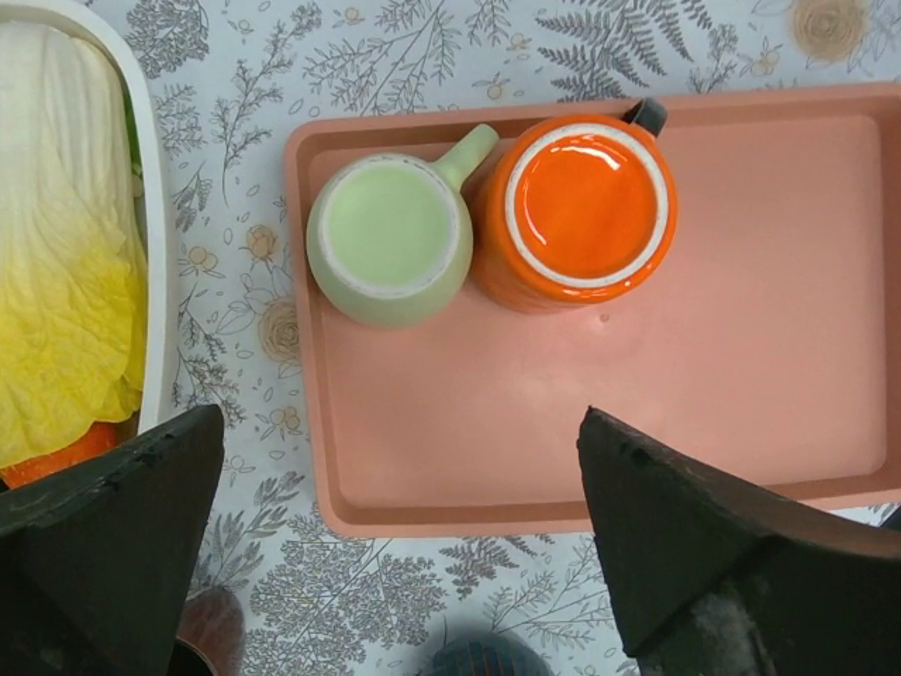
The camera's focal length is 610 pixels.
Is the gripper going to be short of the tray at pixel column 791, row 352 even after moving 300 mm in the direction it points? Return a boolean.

false

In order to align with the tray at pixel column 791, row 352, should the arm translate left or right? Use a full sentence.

Compared with the jaws, the tray at pixel column 791, row 352 is off to the right.

